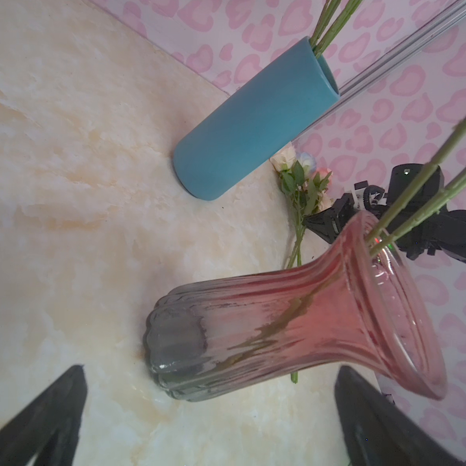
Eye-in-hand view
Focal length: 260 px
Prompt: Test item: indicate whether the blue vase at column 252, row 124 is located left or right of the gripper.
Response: Right.

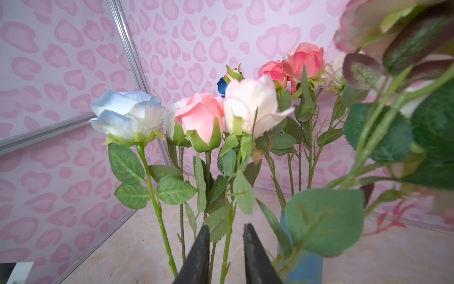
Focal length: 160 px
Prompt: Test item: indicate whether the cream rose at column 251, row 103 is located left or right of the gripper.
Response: Right.

